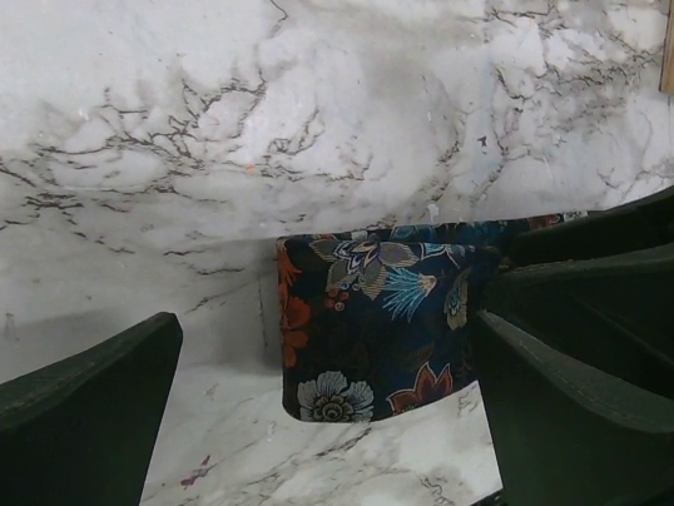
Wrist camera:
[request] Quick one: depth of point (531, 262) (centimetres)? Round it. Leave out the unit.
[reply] 25
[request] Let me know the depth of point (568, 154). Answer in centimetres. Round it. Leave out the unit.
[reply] 29
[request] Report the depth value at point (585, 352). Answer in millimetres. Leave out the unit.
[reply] 188
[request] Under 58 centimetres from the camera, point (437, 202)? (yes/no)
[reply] Yes.
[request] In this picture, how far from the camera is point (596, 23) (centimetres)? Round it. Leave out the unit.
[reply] 28
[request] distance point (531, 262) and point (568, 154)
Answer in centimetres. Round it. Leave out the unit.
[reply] 9
